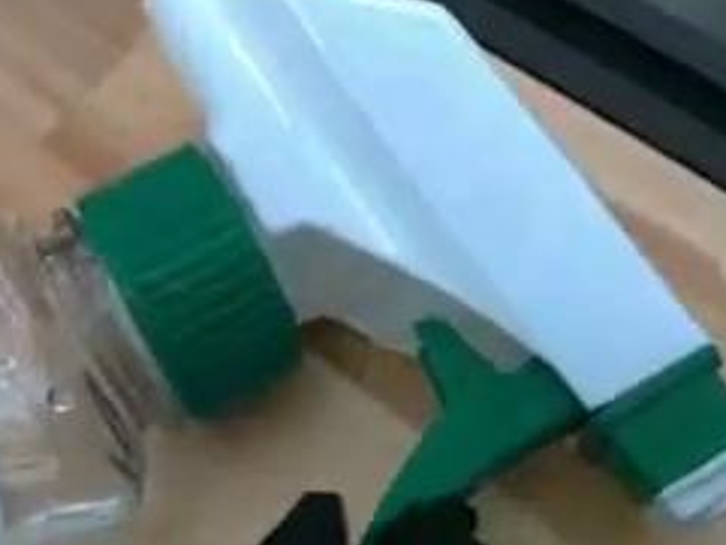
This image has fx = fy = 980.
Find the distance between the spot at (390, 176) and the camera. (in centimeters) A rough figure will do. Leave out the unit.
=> 12
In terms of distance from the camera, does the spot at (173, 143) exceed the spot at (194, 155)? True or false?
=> true
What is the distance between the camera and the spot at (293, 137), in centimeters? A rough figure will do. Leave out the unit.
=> 12
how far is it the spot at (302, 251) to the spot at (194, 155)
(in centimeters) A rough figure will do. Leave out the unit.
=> 2
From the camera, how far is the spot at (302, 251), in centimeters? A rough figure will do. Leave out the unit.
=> 12
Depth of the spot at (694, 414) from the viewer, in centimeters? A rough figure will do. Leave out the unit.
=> 11
